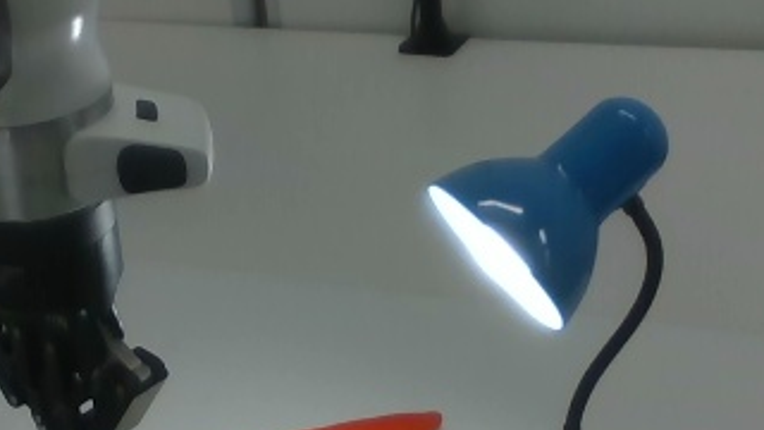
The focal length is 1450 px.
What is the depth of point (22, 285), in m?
0.686
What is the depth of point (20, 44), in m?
0.616
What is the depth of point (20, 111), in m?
0.633
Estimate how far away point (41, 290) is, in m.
0.687
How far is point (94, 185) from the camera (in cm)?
66.0
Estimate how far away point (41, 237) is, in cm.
67.3
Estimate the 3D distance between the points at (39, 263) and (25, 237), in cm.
1.5
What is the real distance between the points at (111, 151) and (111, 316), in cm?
9.5
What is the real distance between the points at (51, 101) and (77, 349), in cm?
13.7
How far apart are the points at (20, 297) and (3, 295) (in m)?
0.009
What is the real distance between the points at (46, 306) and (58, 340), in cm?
3.3
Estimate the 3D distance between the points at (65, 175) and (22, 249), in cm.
4.5
